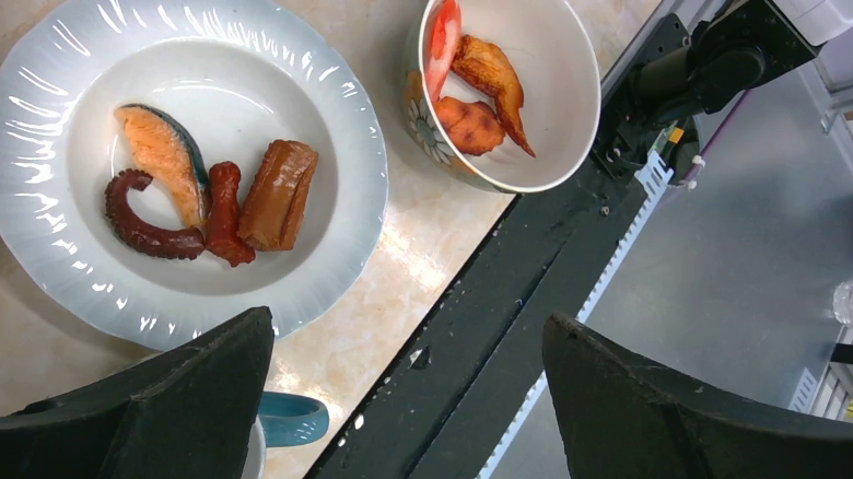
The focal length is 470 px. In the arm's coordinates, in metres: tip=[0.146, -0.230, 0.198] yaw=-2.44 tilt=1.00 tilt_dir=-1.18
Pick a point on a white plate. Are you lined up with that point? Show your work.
White plate: at (222, 60)
Where the gripper would land if lowered straight down: (298, 308)
Offset right in the image ≈ -0.046 m
Offset up in the image ≈ 0.148 m
Image right, in the arm's axes = (cos(yaw), sin(yaw)) = (cos(-2.44), sin(-2.44)) = (-0.764, -0.645)
Image up, in the arm's axes = (-sin(yaw), cos(yaw)) = (0.645, -0.764)
Move = offset right * image right + offset up * image up = -0.046 * (-0.764, -0.645) + 0.148 * (0.645, -0.764) = (0.131, -0.083) m
Goal = tip + move = (0.146, -0.230) + (0.131, -0.083) = (0.277, -0.313) m
Distance to move = sqrt(0.131^2 + (-0.083)^2) = 0.155 m
Lined up (within 0.02 m)? 0.155 >= 0.02, so no
